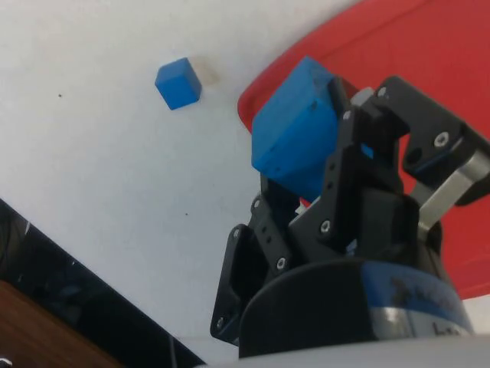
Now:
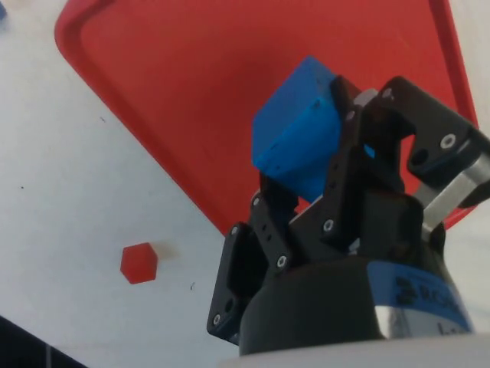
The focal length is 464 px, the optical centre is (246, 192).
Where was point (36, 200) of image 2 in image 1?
[195, 224]
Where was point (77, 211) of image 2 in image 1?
[225, 235]
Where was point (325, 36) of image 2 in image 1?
[454, 101]
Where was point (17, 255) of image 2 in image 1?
[172, 267]
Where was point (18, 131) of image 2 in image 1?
[192, 172]
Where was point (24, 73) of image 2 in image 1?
[205, 130]
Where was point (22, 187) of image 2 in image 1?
[186, 214]
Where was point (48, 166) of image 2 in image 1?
[209, 199]
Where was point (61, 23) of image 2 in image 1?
[245, 97]
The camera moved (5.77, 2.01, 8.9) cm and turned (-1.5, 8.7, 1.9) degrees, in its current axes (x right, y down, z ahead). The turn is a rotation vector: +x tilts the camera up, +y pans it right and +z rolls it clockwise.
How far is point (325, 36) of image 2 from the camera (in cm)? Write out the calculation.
In image 1: (454, 101)
Lens distortion: small
Without the rotation = (454, 101) rotated by (1.5, -8.7, -1.9) degrees = (372, 88)
Shift in y = 88 − 36 = 52 px
Pixels from centre = 88 − 192 = -104 px
Depth = (focal length × move down − pixels from centre × move ahead) ÷ shift = (464 × 2.01 − (-104) × 8.9) ÷ 52 = (932.64 − (-925.6)) ÷ 52 = 1858.24 ÷ 52 = 35.7 cm
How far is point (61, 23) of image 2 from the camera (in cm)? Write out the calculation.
In image 1: (245, 97)
Lens distortion: small
Without the rotation = (245, 97) rotated by (1.5, -8.7, -1.9) degrees = (170, 84)
Shift in x = 170 − 61 = 109 px
Pixels from centre = 170 − 246 = -76 px
Depth = (focal length × move right − pixels from centre × move ahead) ÷ shift = (464 × 5.77 − (-76) × 8.9) ÷ 109 = (2677.28 − (-676.4)) ÷ 109 = 3353.68 ÷ 109 = 30.8 cm
